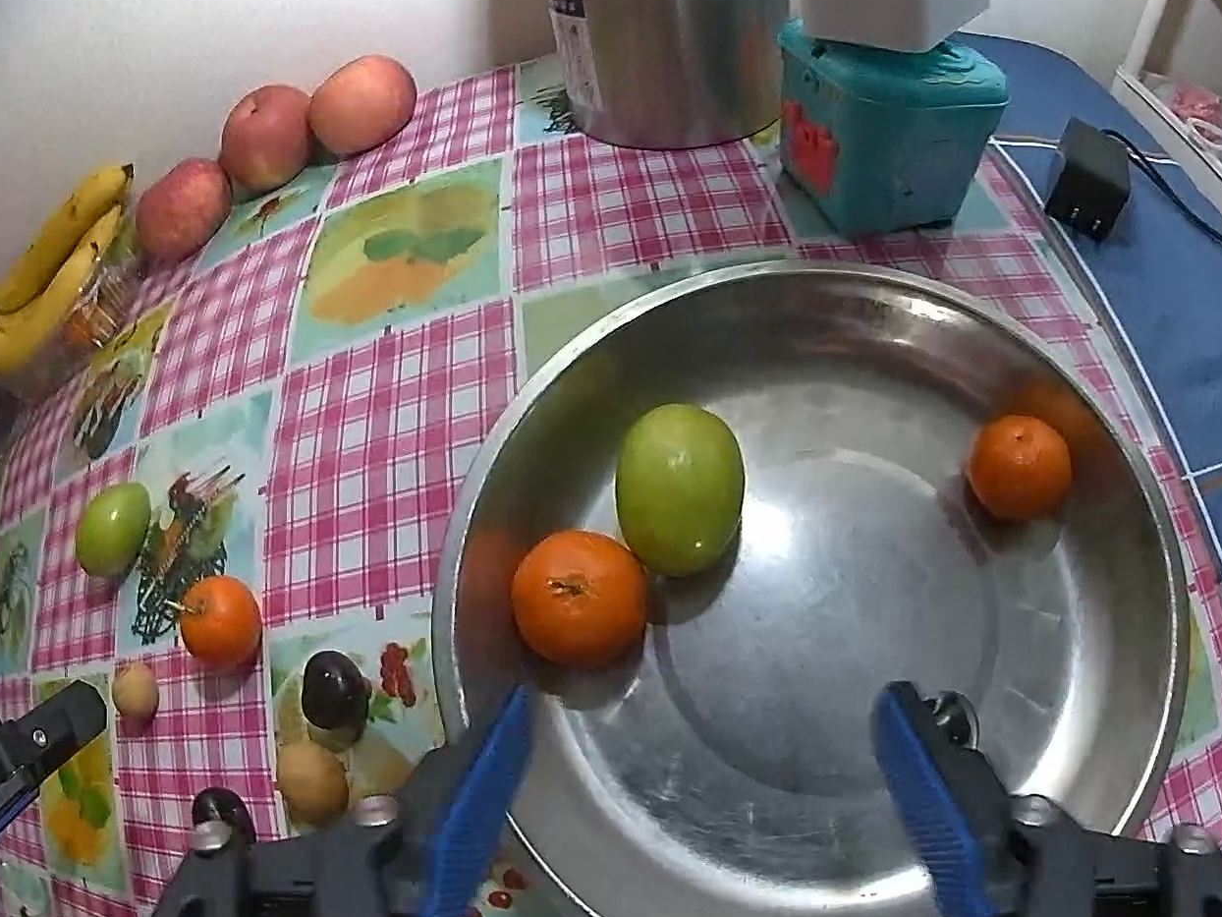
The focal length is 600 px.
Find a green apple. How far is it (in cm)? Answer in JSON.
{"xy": [682, 469], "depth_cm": 16.8}
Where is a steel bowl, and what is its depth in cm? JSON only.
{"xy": [703, 811], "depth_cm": 17.0}
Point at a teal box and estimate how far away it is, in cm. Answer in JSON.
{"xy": [884, 137], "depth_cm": 18.2}
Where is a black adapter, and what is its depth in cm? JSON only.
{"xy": [1091, 181], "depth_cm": 21.3}
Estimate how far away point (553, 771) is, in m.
0.163
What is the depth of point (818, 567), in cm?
19.4
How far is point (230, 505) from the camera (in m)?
0.212
